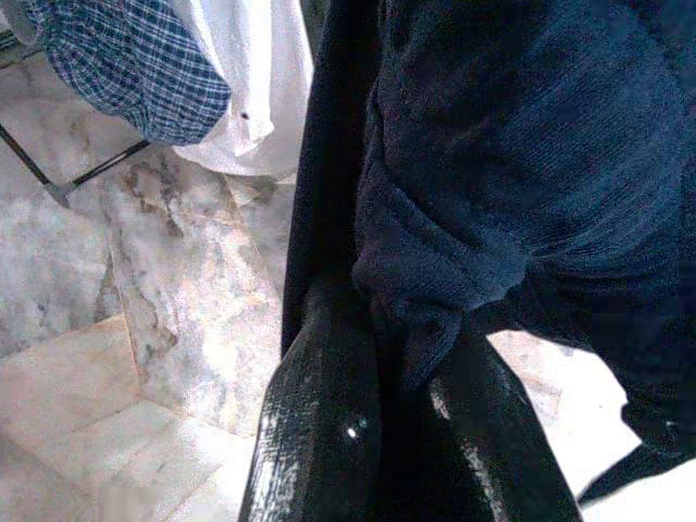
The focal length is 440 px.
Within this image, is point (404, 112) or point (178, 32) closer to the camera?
point (404, 112)

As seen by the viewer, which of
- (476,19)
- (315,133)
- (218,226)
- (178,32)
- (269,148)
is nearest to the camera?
(476,19)

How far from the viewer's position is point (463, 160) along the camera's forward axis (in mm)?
61

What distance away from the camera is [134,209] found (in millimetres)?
1010

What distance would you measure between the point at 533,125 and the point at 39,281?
1078 millimetres

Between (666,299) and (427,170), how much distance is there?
0.270 ft

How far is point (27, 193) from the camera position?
103.3 centimetres

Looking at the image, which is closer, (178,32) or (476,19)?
(476,19)

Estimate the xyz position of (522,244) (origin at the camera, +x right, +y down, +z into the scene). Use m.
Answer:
(0.025, -0.002, 0.065)

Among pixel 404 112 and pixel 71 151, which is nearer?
pixel 404 112

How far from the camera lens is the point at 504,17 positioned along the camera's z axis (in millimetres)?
55

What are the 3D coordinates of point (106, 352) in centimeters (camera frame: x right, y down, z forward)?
(-46.2, 17.6, 82.5)

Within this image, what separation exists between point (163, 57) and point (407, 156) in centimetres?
62.7

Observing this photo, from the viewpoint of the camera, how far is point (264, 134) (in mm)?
728

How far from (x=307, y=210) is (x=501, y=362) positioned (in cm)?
5.5

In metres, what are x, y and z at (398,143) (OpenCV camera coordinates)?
(0.007, -0.018, 0.069)

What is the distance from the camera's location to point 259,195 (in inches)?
40.92

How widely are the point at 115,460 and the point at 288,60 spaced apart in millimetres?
700

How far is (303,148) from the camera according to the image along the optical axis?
100 mm

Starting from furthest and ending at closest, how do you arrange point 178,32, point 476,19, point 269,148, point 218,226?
point 218,226
point 269,148
point 178,32
point 476,19

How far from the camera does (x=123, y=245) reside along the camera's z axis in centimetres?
95.2

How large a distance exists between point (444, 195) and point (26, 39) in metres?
0.682

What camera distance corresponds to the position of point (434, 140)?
64 mm
